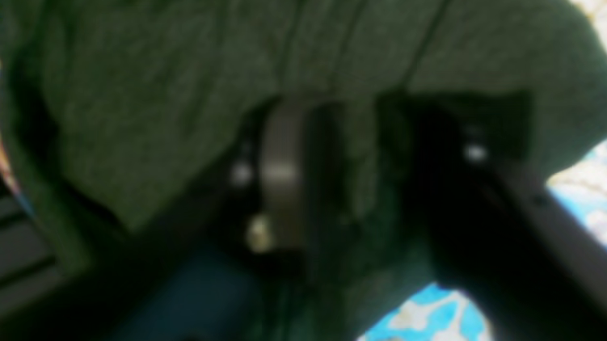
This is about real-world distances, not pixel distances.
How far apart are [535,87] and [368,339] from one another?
0.12m

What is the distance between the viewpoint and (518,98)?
11.6 centimetres

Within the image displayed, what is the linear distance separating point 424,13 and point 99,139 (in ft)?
0.39

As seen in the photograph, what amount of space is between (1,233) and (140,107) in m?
0.15

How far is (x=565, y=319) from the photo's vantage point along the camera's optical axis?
0.06m

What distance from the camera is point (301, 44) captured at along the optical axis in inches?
5.24

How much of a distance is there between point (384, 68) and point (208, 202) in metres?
0.07

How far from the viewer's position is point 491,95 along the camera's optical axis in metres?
0.12

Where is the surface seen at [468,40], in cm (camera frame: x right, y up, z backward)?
(4.6, 3.6, -11.8)

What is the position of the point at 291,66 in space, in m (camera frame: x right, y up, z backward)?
(-0.003, 0.032, -0.136)

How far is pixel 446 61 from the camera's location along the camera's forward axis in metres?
0.12

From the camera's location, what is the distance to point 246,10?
0.14 meters

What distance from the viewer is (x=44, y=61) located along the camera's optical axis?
168mm

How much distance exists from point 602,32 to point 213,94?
0.12 meters

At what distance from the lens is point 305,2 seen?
13.0cm

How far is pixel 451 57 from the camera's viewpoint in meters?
0.12

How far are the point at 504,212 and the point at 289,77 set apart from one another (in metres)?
0.08

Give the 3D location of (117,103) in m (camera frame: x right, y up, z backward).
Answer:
(-0.063, 0.024, -0.162)
